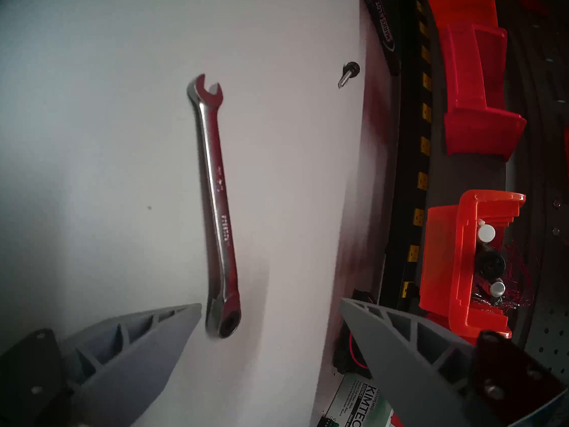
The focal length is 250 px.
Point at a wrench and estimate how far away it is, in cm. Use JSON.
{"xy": [225, 306], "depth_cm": 12.1}
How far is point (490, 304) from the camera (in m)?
0.17
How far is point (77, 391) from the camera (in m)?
0.04
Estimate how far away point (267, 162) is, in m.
0.15
